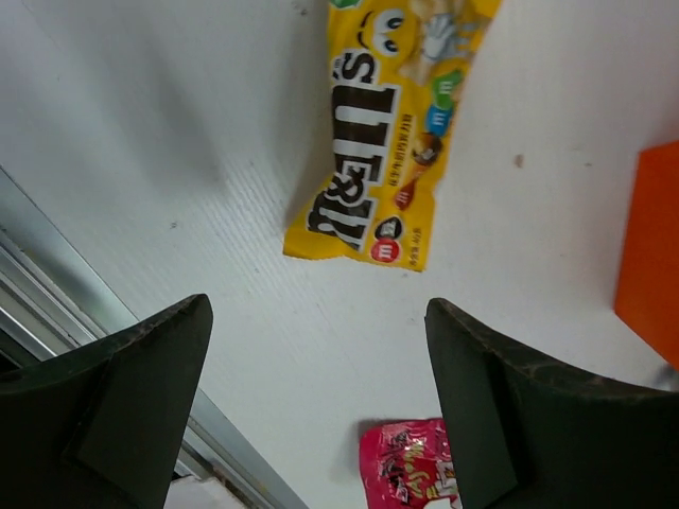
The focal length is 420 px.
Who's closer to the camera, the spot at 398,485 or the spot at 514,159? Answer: the spot at 514,159
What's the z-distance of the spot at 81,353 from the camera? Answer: 91mm
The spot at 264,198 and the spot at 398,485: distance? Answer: 242mm
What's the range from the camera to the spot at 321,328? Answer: 239mm
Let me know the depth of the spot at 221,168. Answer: 180mm
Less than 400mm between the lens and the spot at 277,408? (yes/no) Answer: yes
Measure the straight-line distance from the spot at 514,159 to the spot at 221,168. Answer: 136mm
